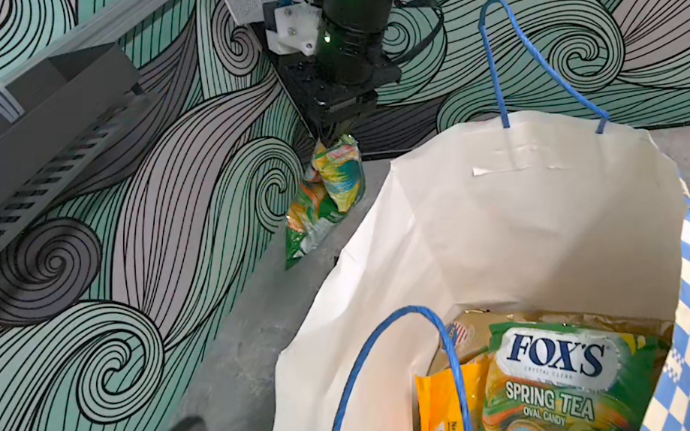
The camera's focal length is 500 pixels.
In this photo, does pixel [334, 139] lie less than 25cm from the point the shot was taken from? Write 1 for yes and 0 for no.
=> 0
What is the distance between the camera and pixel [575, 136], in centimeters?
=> 34.6
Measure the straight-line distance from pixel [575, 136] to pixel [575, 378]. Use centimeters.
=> 15.7
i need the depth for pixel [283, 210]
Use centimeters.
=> 94.8
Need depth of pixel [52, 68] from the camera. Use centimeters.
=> 60.2
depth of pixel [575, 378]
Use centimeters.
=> 32.6
